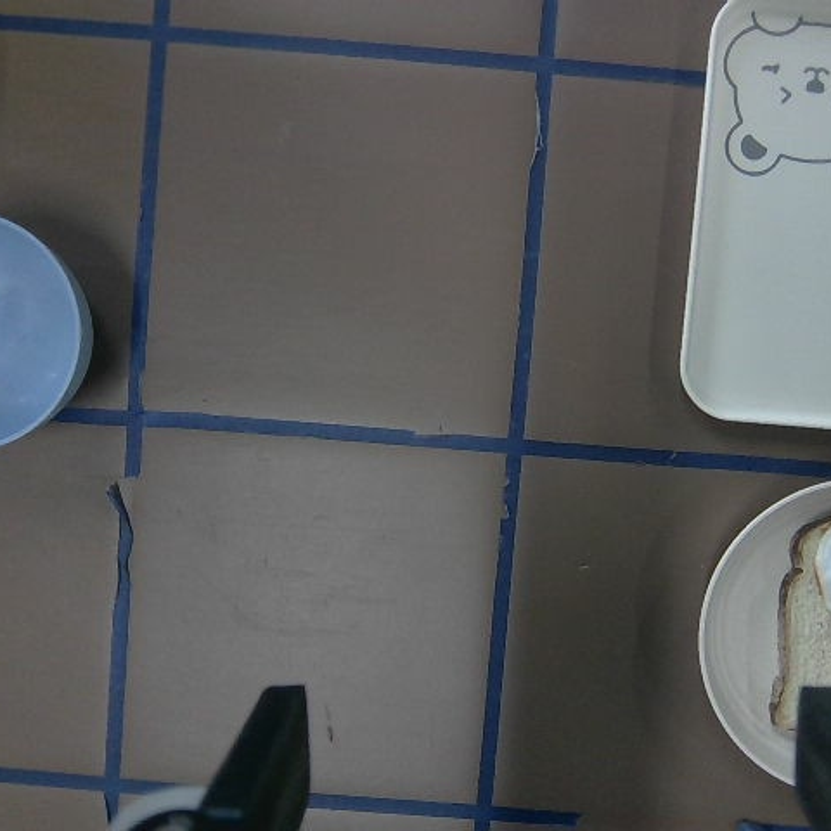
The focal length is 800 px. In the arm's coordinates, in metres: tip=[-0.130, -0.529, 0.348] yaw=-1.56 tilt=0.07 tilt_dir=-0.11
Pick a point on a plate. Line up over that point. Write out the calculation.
Plate: pixel (740, 641)
Going straight down, the gripper lands at: (500, 489)
Offset right in the image ≈ 0.149 m
Offset up in the image ≈ -0.097 m
Image right, in the arm's axes = (cos(yaw), sin(yaw)) = (cos(-1.56), sin(-1.56)) = (0.011, -1.000)
Image up, in the arm's axes = (-sin(yaw), cos(yaw)) = (1.000, 0.011)
Move = offset right × image right + offset up × image up = 0.149 × (0.011, -1.000) + (-0.097) × (1.000, 0.011) = (-0.095, -0.150) m
Goal = tip + move = (-0.130, -0.529) + (-0.095, -0.150) = (-0.225, -0.679) m
Distance to move = √((-0.095)² + (-0.150)²) = 0.178 m
Lined up before moving (within 0.02 m)? 0.178 ≥ 0.02, so no
